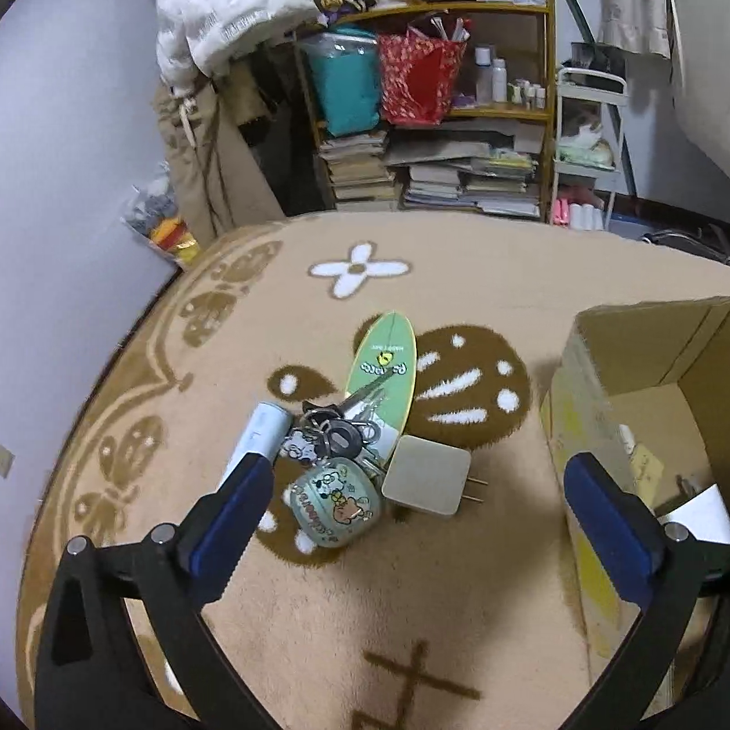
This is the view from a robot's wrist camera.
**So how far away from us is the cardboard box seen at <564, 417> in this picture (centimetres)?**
Depth: 20.9cm.

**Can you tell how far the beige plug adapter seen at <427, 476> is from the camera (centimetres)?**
Estimated at 21.9cm.

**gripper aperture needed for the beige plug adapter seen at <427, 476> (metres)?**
The beige plug adapter seen at <427, 476>: about 0.050m.

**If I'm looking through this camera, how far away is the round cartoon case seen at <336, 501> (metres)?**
The camera is 0.213m from the round cartoon case seen at <336, 501>.

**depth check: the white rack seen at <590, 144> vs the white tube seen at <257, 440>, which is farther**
The white rack.

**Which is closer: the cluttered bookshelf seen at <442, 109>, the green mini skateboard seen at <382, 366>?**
The green mini skateboard is closer.

